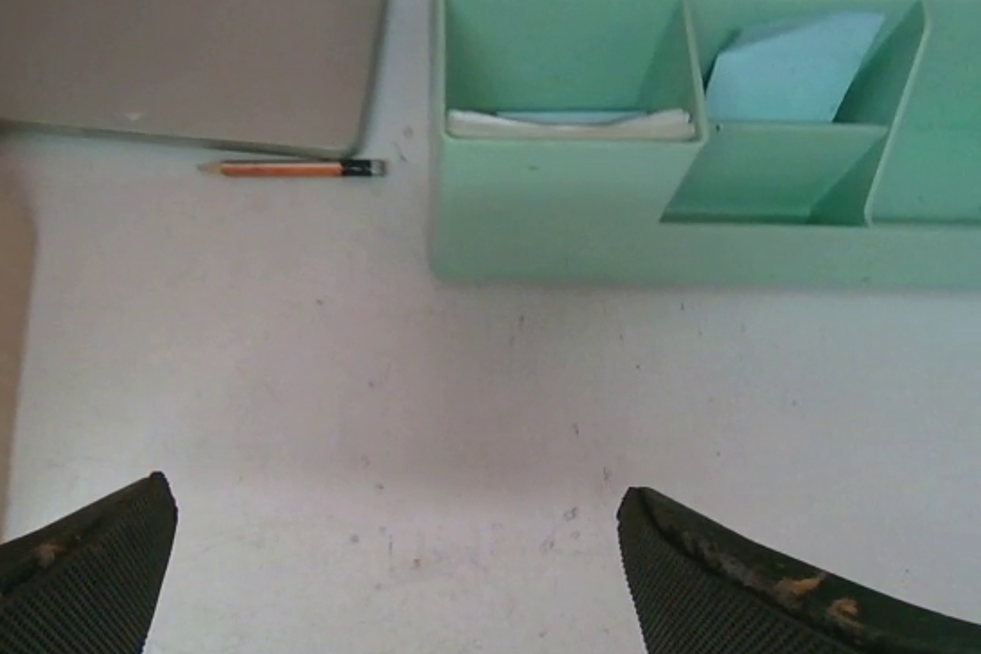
- Is the pencil at (290, 169) still farther away than 6 in along the line the tool tip is pointing? Return a boolean.
- true
- how far is the pencil at (290, 169) off the gripper centerline, left or right in inches? Tell me briefly.
- Approximately 2.0 in left.
